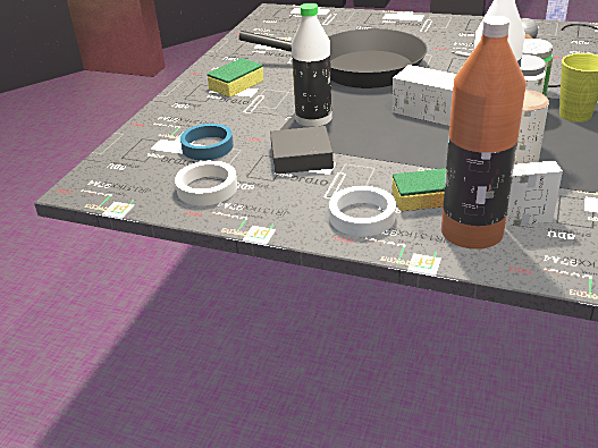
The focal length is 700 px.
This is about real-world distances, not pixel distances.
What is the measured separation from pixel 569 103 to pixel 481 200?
0.431m

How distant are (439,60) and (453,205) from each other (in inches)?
25.64

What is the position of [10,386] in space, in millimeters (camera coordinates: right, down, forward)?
(-704, 396, 1681)

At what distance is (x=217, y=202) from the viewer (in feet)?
3.638

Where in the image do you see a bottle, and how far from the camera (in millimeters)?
(311, 70), 1237 millimeters

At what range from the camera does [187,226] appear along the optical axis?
1.063m

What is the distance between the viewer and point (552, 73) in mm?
1436

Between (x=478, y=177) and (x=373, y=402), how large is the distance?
824 millimetres

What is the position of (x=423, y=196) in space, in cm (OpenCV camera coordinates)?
(18.7, -4.1, 105.3)

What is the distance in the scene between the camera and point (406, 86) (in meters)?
1.282

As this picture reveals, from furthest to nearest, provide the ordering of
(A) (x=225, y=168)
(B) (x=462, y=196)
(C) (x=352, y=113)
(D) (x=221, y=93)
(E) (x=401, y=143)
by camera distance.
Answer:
1. (D) (x=221, y=93)
2. (C) (x=352, y=113)
3. (E) (x=401, y=143)
4. (A) (x=225, y=168)
5. (B) (x=462, y=196)

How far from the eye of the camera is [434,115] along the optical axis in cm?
128.1

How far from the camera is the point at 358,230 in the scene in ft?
3.331

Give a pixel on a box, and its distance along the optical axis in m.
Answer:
(533, 193), 0.992 m

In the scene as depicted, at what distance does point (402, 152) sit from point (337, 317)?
721mm

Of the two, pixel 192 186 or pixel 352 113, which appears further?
pixel 352 113

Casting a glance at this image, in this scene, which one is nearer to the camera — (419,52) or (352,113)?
(352,113)

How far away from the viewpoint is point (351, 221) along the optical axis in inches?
39.78

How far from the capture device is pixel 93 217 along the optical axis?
1111 mm
